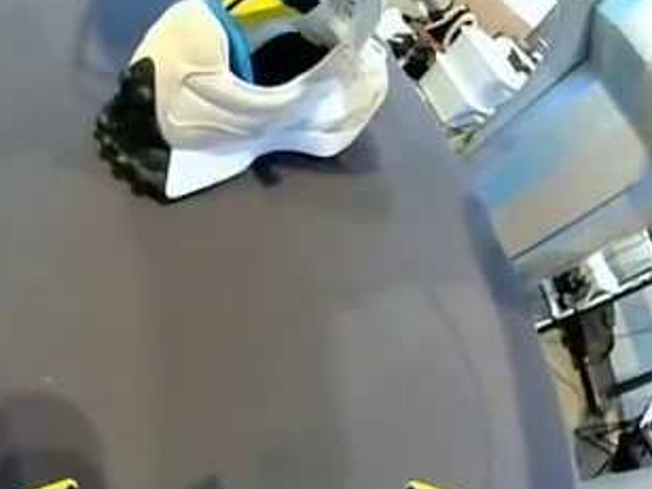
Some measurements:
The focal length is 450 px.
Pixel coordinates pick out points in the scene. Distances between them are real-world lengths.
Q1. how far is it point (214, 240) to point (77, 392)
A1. 5.2 inches.

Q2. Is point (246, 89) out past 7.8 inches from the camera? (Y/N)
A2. Y.

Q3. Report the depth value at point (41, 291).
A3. 8.1 inches.

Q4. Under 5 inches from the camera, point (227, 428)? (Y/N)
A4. N.

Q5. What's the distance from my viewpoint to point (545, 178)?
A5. 28.8 inches.

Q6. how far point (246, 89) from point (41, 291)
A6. 6.5 inches.

